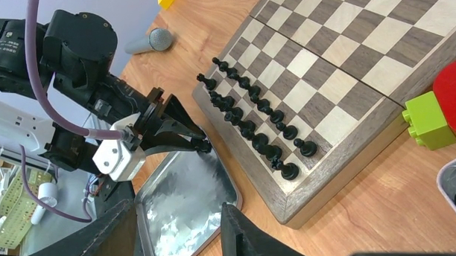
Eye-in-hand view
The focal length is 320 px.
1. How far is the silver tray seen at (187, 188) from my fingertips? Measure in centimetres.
32.2 centimetres from the fingertips.
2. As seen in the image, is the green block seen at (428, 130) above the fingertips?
Yes.
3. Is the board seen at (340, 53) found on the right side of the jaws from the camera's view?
yes
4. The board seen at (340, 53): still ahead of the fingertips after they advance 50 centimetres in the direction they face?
no
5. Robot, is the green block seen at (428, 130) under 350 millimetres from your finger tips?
yes
